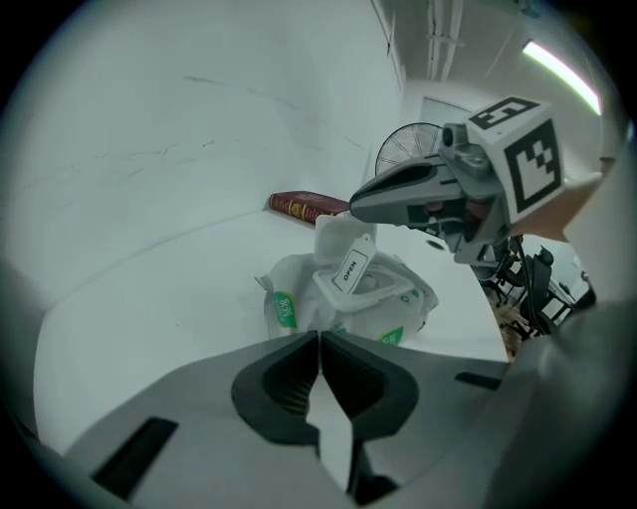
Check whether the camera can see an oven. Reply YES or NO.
NO
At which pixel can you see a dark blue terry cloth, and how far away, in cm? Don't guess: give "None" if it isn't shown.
None
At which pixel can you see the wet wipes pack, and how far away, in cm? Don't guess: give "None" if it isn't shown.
300,303, 12.9 centimetres
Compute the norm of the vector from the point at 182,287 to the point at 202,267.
4.4 centimetres
